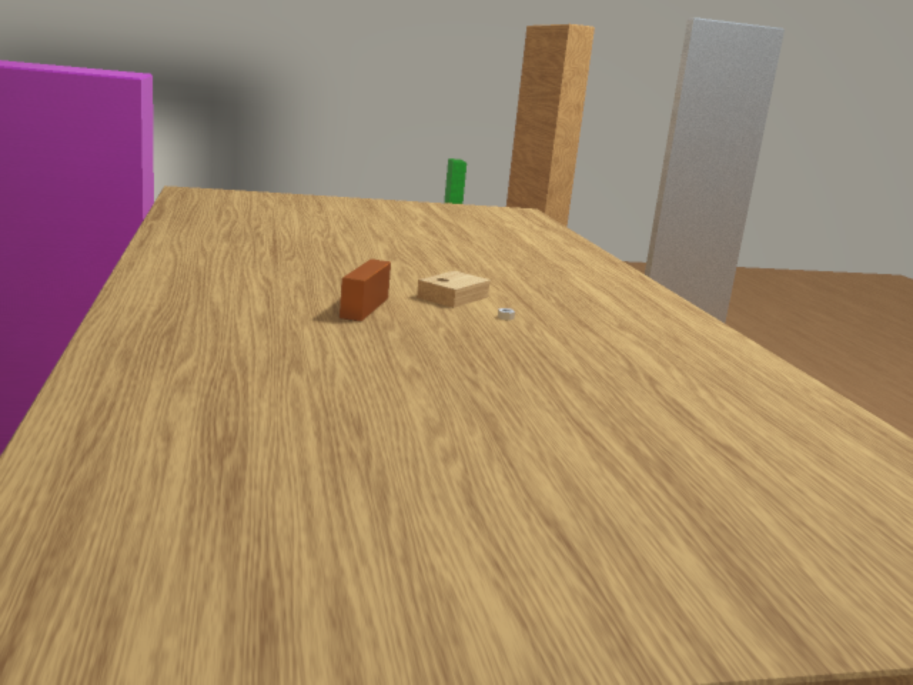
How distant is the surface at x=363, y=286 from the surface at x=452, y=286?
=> 13.5 cm.
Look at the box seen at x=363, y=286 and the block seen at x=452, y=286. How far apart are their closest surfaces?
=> 3.6 cm.
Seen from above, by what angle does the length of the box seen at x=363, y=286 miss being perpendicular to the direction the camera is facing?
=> 78 degrees.
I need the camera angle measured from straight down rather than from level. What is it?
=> 72 degrees.
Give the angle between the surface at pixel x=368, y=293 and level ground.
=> 90 degrees.
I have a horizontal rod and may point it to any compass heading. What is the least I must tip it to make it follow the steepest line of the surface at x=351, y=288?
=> 90 degrees.
